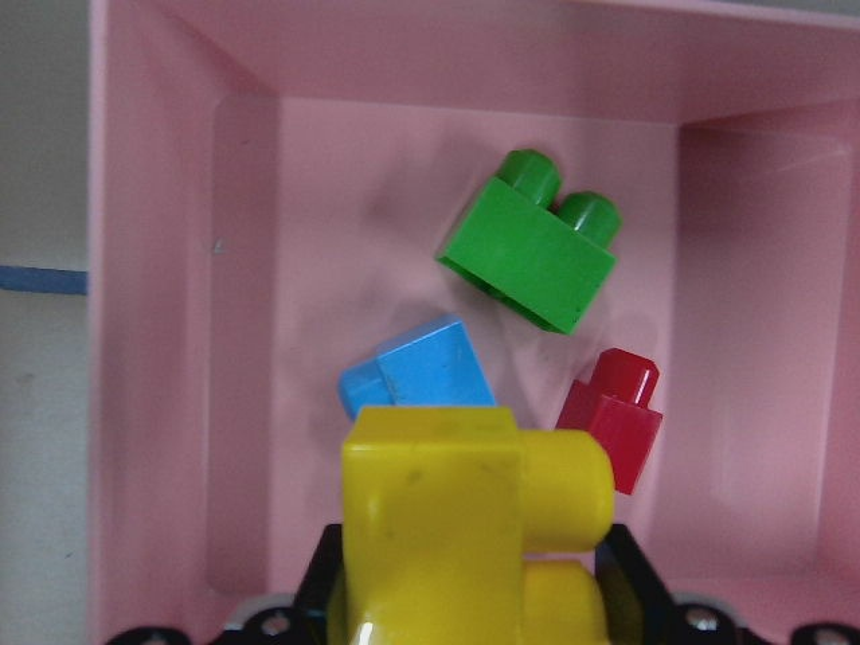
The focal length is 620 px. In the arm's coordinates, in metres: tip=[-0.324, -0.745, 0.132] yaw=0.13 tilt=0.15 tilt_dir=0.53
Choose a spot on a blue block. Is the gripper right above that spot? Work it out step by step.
Blue block: pixel (427, 366)
Going straight down, the gripper lands at: (481, 548)
Offset right in the image ~ -0.001 m
Offset up in the image ~ 0.036 m
Image right, in the arm's axes = (cos(yaw), sin(yaw)) = (cos(0.13), sin(0.13)) = (0.992, 0.130)
Image up, in the arm's axes = (-sin(yaw), cos(yaw)) = (-0.130, 0.992)
Move = offset right * image right + offset up * image up = -0.001 * (0.992, 0.130) + 0.036 * (-0.130, 0.992) = (-0.006, 0.036) m
Goal = tip + move = (-0.324, -0.745) + (-0.006, 0.036) = (-0.330, -0.709) m
Distance to move = sqrt((-0.006)**2 + 0.036**2) = 0.036 m
Lined up (within 0.02 m)? 0.036 >= 0.02, so no
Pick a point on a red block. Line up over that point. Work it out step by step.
Red block: pixel (608, 406)
Going straight down, the gripper lands at: (481, 548)
Offset right in the image ~ 0.075 m
Offset up in the image ~ 0.016 m
Image right, in the arm's axes = (cos(yaw), sin(yaw)) = (cos(0.13), sin(0.13)) = (0.992, 0.130)
Image up, in the arm's axes = (-sin(yaw), cos(yaw)) = (-0.130, 0.992)
Move = offset right * image right + offset up * image up = 0.075 * (0.992, 0.130) + 0.016 * (-0.130, 0.992) = (0.072, 0.026) m
Goal = tip + move = (-0.324, -0.745) + (0.072, 0.026) = (-0.252, -0.719) m
Distance to move = sqrt(0.072**2 + 0.026**2) = 0.077 m
Lined up already (within 0.02 m)? 0.077 >= 0.02, so no
